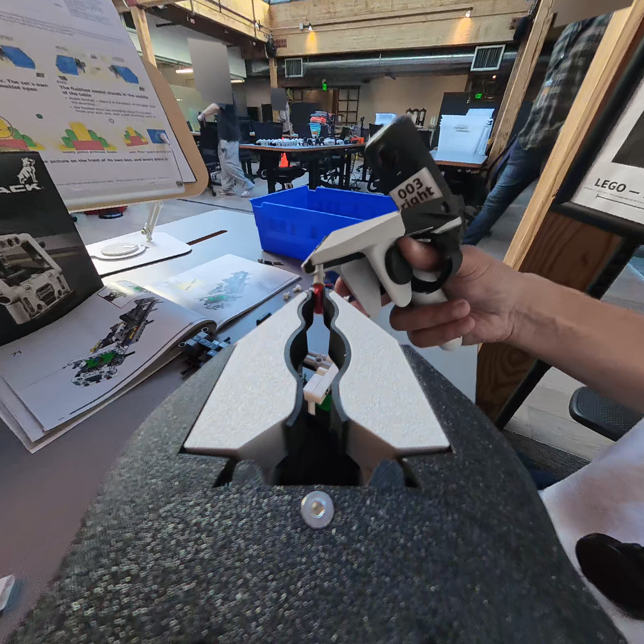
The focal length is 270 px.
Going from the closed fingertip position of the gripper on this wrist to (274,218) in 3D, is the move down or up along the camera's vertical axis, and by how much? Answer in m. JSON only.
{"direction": "up", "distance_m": 0.184}

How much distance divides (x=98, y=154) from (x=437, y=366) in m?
0.58

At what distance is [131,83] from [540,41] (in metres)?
5.37

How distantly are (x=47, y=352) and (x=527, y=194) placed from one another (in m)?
6.10

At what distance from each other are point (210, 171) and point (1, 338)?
5.31 metres

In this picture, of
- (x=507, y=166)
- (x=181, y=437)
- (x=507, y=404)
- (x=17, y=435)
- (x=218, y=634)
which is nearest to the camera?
(x=218, y=634)

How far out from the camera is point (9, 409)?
0.25 m

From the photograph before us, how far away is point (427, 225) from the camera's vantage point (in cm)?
17.7

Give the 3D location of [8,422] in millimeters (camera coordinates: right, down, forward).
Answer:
(-276, 88, 237)

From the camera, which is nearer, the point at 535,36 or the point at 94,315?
the point at 94,315

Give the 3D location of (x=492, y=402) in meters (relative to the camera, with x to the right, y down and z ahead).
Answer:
(0.561, 0.265, 0.890)

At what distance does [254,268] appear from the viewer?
1.653 ft

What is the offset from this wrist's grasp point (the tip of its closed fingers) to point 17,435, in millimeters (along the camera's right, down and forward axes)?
(-257, 110, 76)

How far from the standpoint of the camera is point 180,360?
12.10 inches

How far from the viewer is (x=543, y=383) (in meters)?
1.31

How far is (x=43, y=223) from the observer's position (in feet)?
1.02

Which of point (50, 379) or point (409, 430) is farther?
point (50, 379)

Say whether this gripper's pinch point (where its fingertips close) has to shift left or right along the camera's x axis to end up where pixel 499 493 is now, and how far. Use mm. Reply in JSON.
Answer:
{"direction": "right", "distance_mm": 37}

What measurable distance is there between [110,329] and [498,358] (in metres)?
0.94

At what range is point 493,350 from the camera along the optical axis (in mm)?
824

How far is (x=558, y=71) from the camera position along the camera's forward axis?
152.9 centimetres

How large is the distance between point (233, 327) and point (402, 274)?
256mm

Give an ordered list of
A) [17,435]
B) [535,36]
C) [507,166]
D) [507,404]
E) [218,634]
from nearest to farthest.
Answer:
[218,634]
[17,435]
[507,404]
[507,166]
[535,36]

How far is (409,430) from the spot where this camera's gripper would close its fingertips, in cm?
9.7

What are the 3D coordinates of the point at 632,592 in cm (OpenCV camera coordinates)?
(15.9, 13.8, 13.9)

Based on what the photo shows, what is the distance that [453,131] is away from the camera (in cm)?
338.7

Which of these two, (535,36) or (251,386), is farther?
(535,36)
